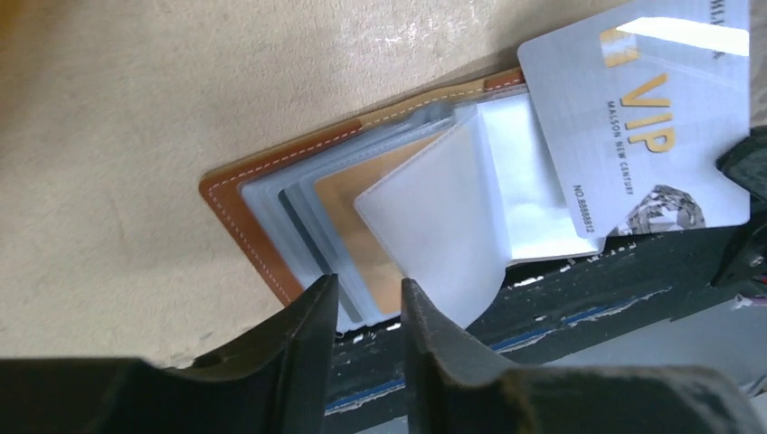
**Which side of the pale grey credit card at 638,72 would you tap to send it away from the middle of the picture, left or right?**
Left.

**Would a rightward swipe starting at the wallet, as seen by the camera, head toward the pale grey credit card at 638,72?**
Yes.

